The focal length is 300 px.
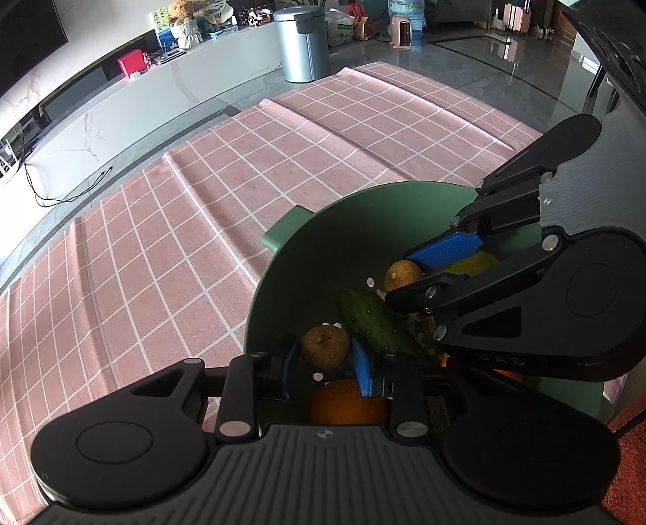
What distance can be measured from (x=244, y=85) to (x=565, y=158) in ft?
5.496

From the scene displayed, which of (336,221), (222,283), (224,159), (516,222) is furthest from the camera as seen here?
(224,159)

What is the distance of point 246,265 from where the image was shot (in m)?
0.249

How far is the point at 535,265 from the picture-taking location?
0.085m

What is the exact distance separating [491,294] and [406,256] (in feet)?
0.280

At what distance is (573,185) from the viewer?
0.086 m

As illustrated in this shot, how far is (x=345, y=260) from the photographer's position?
197 millimetres

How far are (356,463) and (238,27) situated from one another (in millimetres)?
1828

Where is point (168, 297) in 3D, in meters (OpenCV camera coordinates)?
(-0.139, 0.025, 0.243)

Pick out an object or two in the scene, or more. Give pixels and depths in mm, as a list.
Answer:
- green bowl (362, 226): 189 mm
- small brown round fruit (326, 347): 146 mm
- silver bin (302, 43): 1111 mm
- green cucumber (371, 319): 182 mm

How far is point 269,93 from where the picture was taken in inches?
50.02

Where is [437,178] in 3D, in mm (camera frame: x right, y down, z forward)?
(117, -95, 289)

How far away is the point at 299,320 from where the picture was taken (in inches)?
7.04

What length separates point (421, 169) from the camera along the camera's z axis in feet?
0.984

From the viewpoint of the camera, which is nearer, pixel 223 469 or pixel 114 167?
pixel 223 469

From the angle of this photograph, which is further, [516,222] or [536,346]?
[516,222]

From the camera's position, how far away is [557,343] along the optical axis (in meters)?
0.061

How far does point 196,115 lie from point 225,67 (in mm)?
315
